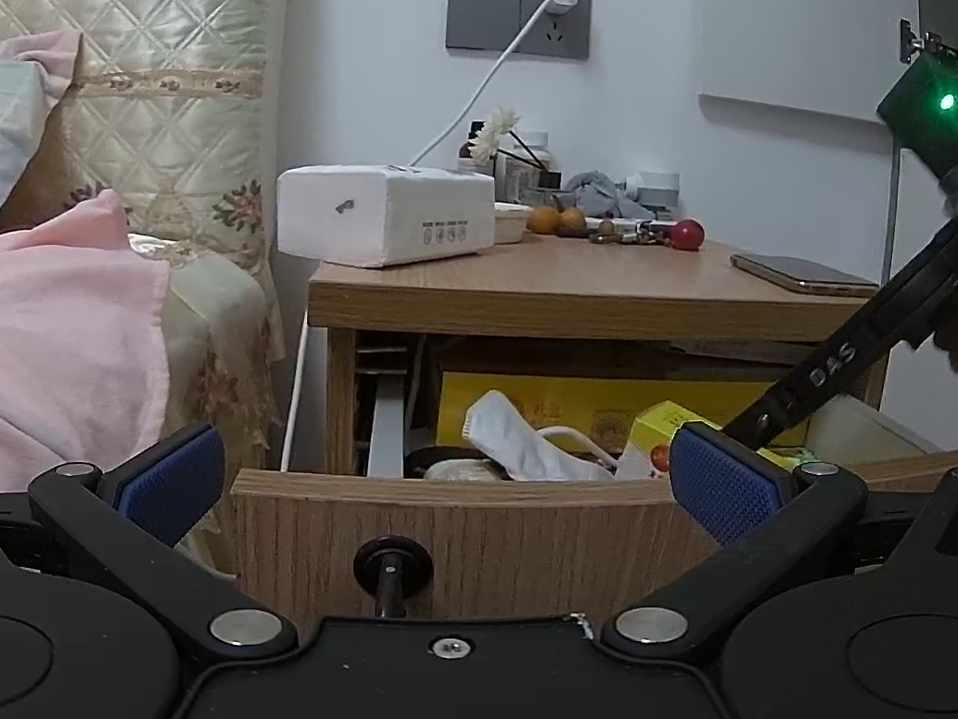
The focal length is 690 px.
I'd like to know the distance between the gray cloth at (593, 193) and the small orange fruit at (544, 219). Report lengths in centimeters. ~9.2 centimeters
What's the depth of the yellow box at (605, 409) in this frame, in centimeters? ~40.5 centimeters
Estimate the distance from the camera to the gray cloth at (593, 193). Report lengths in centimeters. ~73.1 centimeters
